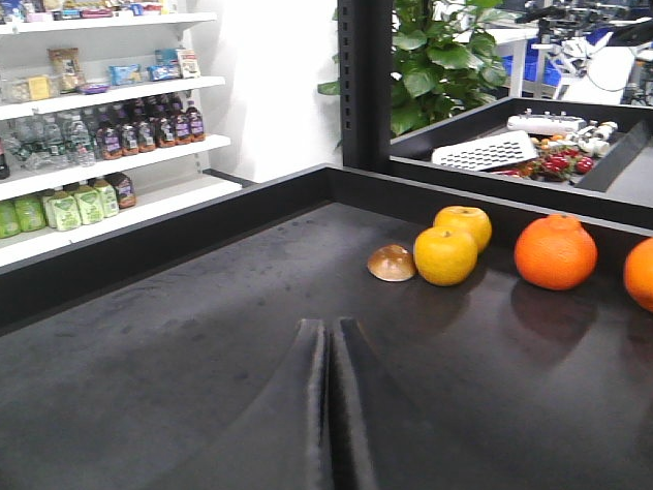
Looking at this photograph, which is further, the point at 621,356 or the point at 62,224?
the point at 62,224

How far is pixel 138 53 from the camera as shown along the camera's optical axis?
2553 mm

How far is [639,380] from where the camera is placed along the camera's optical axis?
50.7 cm

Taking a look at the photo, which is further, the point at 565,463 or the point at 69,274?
the point at 69,274

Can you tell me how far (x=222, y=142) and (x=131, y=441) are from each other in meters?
2.359

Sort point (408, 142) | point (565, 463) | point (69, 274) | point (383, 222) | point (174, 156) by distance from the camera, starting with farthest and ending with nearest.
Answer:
point (174, 156) > point (408, 142) > point (383, 222) > point (69, 274) > point (565, 463)

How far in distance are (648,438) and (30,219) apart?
2.422 metres

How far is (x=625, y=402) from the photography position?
19.00 inches

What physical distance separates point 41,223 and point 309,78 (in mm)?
1400

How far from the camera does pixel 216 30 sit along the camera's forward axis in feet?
8.641

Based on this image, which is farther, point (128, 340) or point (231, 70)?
point (231, 70)

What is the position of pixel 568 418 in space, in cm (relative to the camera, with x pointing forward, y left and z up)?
(46.8, -21.6, -15.5)

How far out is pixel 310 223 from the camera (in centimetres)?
90.7

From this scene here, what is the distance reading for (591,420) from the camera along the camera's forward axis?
46.5 cm

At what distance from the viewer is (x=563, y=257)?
2.065ft

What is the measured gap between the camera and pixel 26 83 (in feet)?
6.933

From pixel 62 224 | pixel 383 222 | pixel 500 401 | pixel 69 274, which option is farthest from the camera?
pixel 62 224

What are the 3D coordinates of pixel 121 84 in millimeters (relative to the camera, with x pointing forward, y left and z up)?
(2496, 1001, 785)

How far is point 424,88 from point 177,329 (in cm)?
183.8

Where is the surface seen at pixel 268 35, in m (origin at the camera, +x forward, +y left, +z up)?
(2.375, 0.273, 0.977)

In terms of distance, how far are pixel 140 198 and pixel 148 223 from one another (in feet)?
6.587

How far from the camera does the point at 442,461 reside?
0.071m

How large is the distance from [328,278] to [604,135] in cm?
88.6
